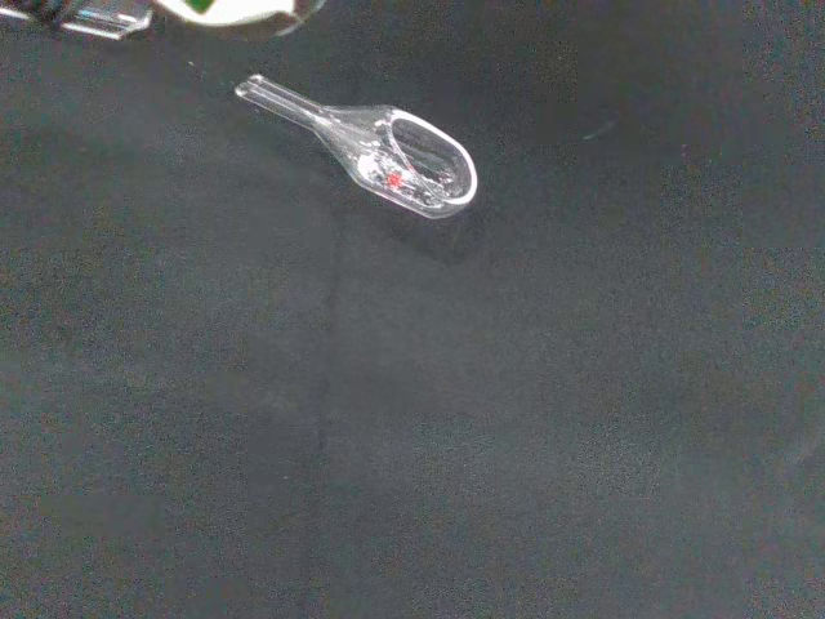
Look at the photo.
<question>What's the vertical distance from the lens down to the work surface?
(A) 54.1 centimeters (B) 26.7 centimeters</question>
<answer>(B) 26.7 centimeters</answer>
